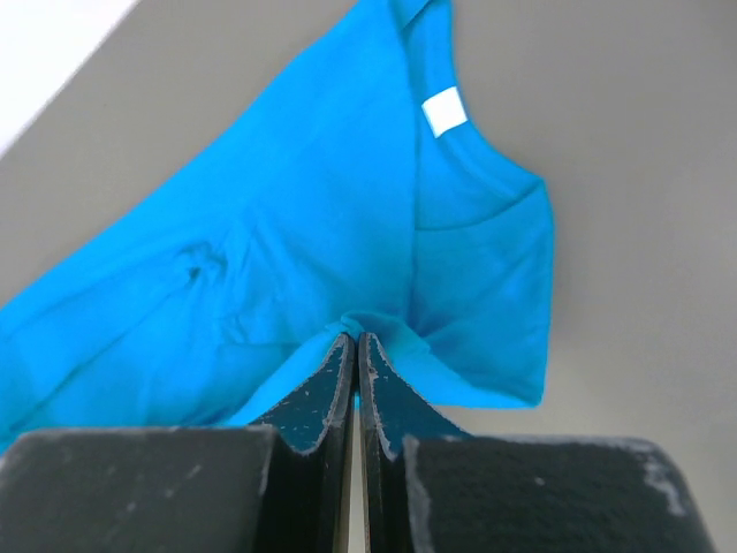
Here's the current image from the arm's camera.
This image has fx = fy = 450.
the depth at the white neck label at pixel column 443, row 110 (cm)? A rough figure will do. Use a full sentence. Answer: Looking through the camera, the white neck label at pixel column 443, row 110 is about 30 centimetres away.
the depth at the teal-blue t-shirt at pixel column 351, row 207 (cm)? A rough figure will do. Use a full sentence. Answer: Looking through the camera, the teal-blue t-shirt at pixel column 351, row 207 is about 33 centimetres away.
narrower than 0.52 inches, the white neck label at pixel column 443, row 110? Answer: Nope.
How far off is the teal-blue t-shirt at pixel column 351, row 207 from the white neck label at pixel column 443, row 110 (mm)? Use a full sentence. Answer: The Euclidean distance from the white neck label at pixel column 443, row 110 to the teal-blue t-shirt at pixel column 351, row 207 measures 93 millimetres.
